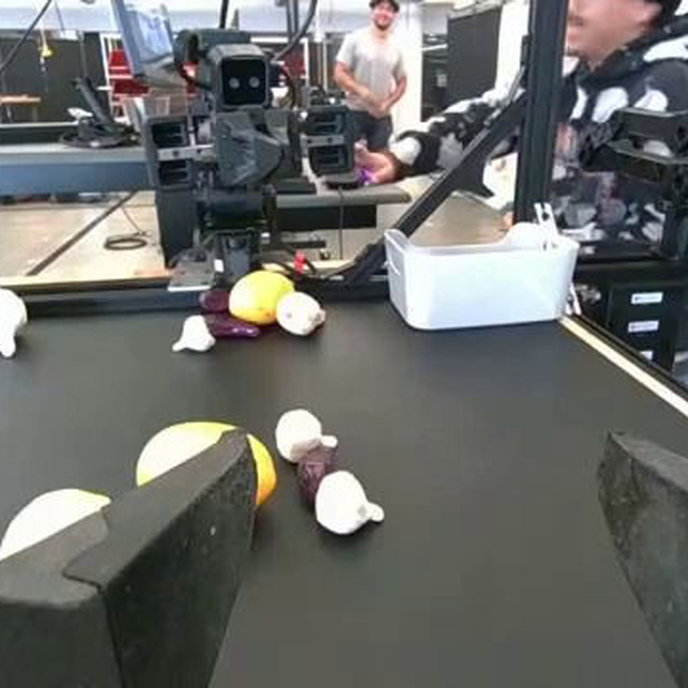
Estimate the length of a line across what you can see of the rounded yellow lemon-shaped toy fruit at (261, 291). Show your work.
Real size ~ 5.8 cm
Opposite edges: (244, 320), (272, 274)
Size in pixels = sqrt((272 - 244)**2 + (320 - 274)**2) = 54 px
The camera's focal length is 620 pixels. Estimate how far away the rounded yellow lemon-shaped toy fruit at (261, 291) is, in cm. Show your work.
Depth = focal length * real size / size in pixels = 620 * 5.8 / 54 = 66.6 cm
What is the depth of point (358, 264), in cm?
76.3
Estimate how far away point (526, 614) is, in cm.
30.3
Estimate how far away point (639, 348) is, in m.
0.862
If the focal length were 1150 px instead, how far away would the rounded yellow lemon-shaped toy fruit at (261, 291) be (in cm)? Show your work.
Depth = focal length * real size / size in pixels = 1150 * 5.8 / 54 = 123.5 cm
